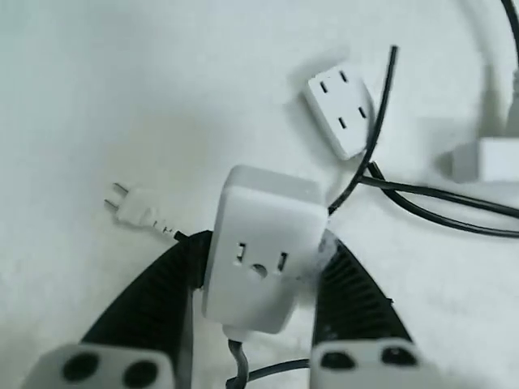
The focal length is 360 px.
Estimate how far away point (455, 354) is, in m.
0.207
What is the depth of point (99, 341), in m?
0.082
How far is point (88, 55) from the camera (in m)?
0.244
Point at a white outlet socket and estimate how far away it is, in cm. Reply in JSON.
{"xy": [255, 220], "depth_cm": 10.9}
